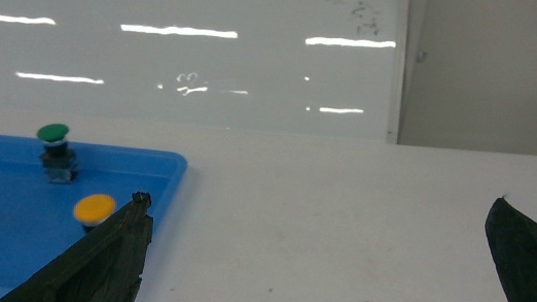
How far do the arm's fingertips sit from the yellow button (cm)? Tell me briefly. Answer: The yellow button sits 37.5 cm from the gripper's fingertips.
